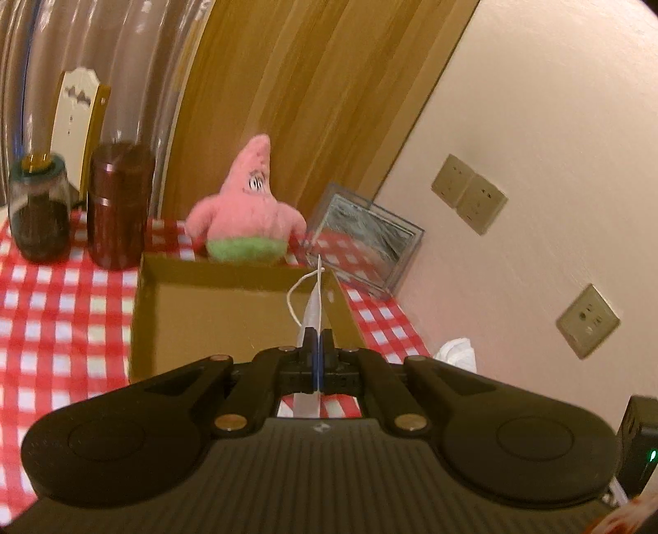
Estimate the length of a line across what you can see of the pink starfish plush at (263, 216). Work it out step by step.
Actual size: about 16.0 cm
Opposite edges: (224, 183), (289, 238)
Apparent size = sqrt((289 - 224)^2 + (238 - 183)^2) = 85 px
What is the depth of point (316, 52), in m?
0.470
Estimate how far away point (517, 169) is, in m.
0.451
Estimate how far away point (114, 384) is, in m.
0.307
